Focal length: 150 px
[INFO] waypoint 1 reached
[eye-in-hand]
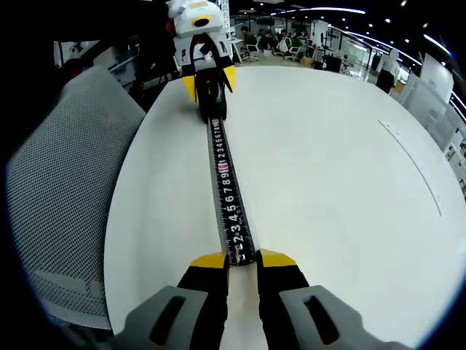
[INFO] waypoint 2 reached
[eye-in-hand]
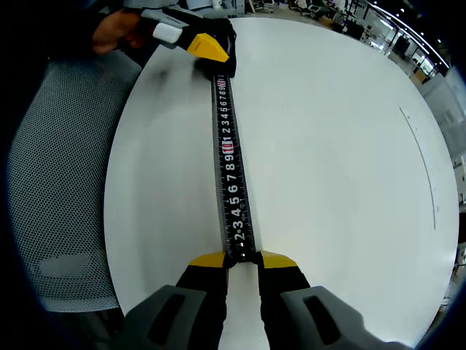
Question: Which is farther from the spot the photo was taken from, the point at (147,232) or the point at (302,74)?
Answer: point at (302,74)

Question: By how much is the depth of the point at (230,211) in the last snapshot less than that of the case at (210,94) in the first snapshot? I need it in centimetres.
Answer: 9.7

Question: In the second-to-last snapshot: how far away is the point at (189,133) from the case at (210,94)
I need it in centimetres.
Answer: 7.2

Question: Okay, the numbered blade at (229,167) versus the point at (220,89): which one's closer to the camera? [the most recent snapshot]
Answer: numbered blade at (229,167)

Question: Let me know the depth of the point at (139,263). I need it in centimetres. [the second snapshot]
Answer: 12.2

